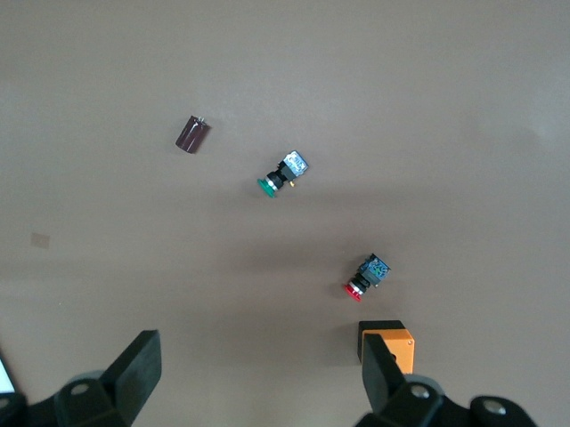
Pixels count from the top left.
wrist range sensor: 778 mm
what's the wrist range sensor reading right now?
778 mm
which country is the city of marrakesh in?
marrakesh is in morocco.
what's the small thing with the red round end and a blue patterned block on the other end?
looks like a push button
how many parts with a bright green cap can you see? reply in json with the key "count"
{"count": 1}
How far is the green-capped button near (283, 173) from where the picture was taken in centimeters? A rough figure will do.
53
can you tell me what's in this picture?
a few small parts and an orange and black object are spread out on a plain greyish surface, with dark gripper parts showing at the bottom.
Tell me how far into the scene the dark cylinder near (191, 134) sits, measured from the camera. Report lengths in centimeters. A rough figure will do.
52
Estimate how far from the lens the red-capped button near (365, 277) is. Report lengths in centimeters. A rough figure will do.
57
